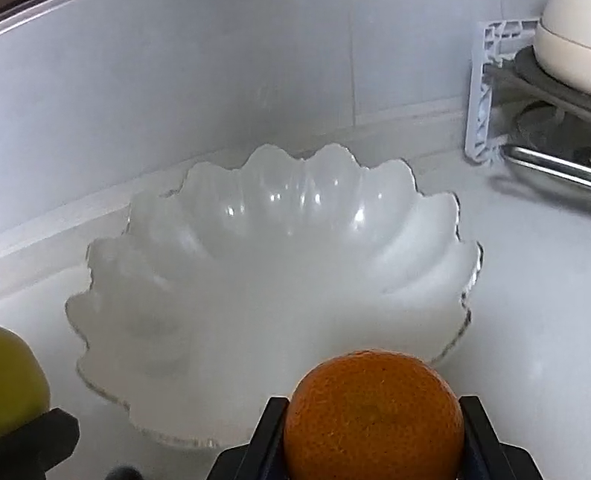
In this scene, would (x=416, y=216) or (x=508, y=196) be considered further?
(x=508, y=196)

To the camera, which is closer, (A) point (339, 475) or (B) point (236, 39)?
(A) point (339, 475)

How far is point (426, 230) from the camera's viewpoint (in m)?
0.34

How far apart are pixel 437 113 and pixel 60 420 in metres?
0.48

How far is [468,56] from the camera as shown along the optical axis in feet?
1.52

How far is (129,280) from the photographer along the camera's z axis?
350mm

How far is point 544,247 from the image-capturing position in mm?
368

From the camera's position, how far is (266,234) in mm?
401

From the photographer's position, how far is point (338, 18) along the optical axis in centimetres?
40.3

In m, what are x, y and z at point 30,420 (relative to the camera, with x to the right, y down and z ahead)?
(-0.089, 0.054, 0.123)

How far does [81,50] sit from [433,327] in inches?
14.26

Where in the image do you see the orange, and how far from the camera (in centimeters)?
(376, 440), 8.6 centimeters

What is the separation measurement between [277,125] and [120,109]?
0.515 ft

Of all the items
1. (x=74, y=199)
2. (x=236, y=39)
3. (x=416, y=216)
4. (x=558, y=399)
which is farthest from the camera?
(x=74, y=199)

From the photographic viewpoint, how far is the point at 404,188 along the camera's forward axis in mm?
360

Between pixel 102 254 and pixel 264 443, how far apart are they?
29.0cm

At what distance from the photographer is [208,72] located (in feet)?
1.31

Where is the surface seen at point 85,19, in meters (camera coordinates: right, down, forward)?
(-0.187, -0.190, 0.333)
